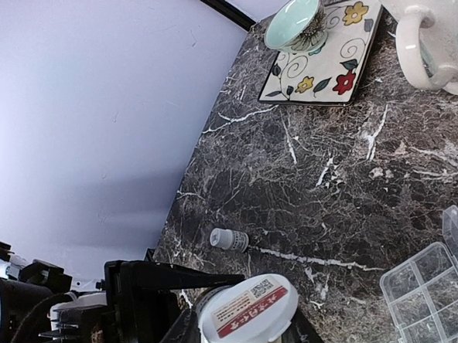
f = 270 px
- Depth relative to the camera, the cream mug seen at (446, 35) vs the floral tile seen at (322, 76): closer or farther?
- Closer
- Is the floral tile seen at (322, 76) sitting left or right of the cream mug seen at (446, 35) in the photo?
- Left
